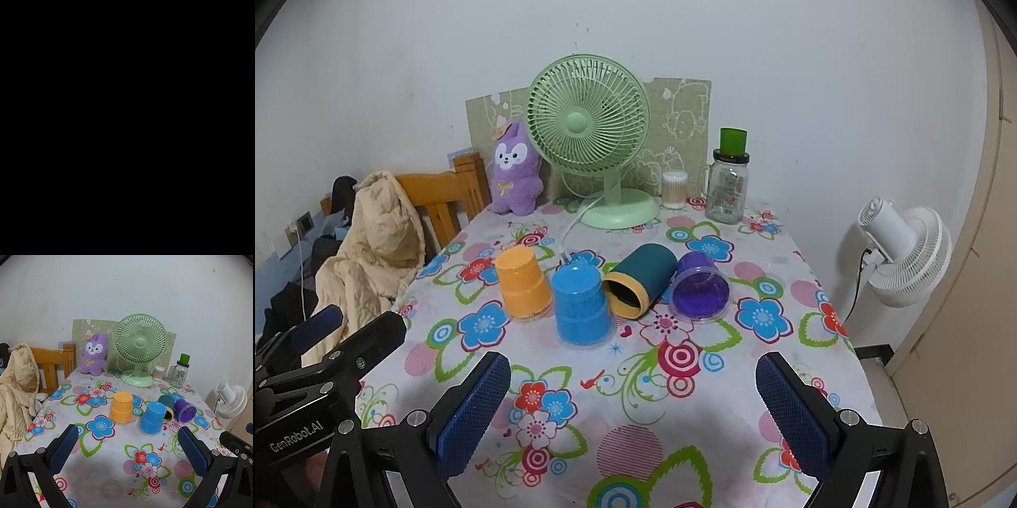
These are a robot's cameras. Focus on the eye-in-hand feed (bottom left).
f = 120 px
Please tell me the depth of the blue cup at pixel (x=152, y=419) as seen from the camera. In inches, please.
Roughly 11.2 inches
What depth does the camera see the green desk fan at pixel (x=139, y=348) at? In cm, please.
Roughly 45.0 centimeters
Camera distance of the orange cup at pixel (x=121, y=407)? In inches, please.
Roughly 12.2 inches
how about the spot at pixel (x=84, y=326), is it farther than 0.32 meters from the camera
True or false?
True
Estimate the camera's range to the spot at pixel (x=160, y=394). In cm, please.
Roughly 52.6 centimeters
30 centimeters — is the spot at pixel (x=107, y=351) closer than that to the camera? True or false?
False
